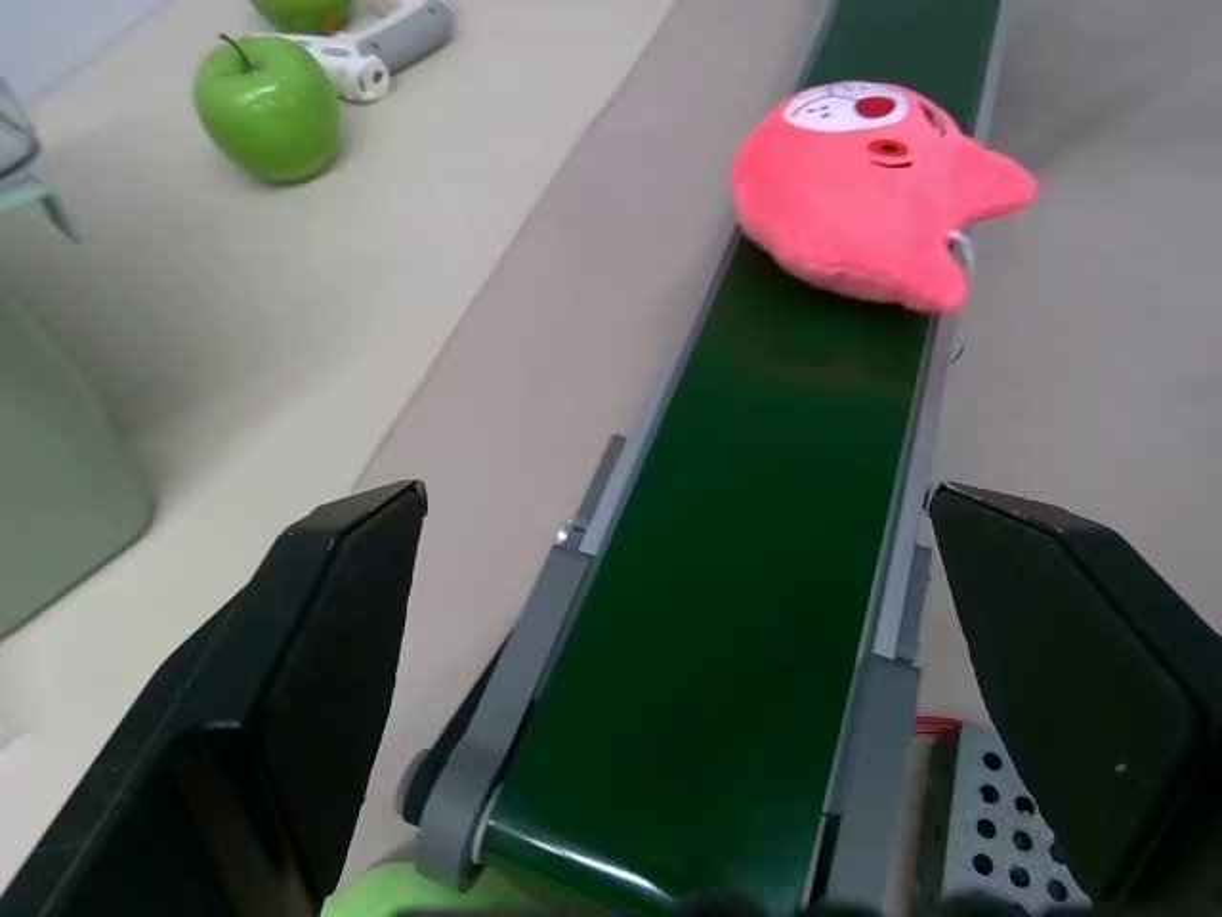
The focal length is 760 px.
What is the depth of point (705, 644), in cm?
20.1
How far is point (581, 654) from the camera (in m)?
0.203
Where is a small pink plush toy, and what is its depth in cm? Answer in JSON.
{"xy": [860, 176], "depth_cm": 23.9}
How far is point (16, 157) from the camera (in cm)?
23.5
